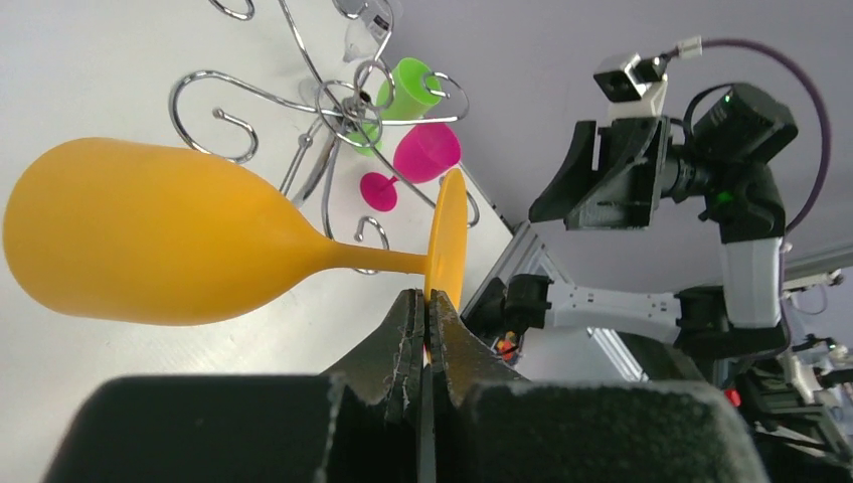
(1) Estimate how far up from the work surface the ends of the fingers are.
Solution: The tips are 43.9 cm up.
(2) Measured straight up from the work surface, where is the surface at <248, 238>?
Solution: Its height is 42.4 cm.
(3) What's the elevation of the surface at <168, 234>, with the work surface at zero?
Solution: Its height is 41.8 cm.
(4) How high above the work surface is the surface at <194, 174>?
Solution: It's 42.0 cm up.
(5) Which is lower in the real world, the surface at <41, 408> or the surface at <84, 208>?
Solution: It's the surface at <41, 408>.
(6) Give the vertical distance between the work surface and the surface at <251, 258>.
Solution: It's 42.2 cm up.
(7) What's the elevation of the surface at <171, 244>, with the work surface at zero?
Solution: It's 41.7 cm up.
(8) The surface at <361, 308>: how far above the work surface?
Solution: Its height is 0.0 cm.
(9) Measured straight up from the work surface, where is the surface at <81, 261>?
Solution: It's 40.0 cm up.
